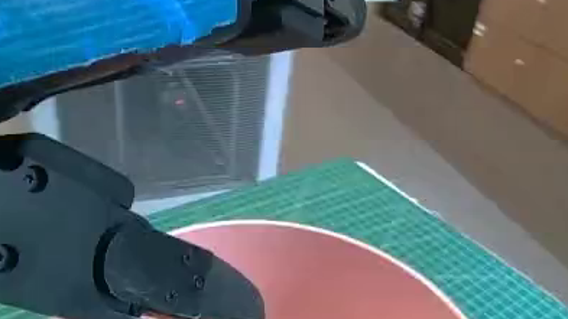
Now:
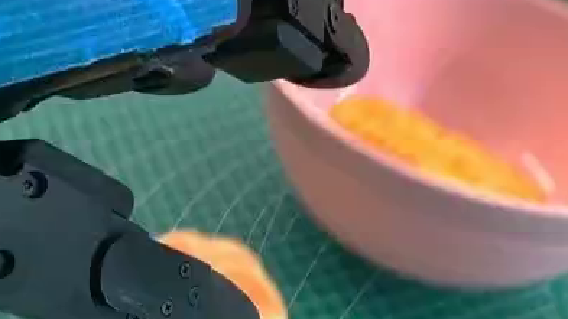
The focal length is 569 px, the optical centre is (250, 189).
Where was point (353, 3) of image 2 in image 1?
hidden
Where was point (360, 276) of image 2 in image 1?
out of view
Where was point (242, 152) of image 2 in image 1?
out of view
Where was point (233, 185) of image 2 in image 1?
out of view
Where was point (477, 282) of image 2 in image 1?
out of view
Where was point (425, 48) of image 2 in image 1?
hidden
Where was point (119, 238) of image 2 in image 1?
on the gripper
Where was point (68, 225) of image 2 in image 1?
on the gripper
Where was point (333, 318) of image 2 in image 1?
out of view
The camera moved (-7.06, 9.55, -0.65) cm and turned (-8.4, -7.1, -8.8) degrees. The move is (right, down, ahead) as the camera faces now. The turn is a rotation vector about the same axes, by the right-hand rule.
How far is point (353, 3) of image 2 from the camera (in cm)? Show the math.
Match in image 1: hidden, so can't triangulate
Depth ~ 30.4 cm
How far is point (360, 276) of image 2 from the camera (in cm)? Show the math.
Match in image 1: out of view, so can't triangulate
Depth ~ 27.6 cm
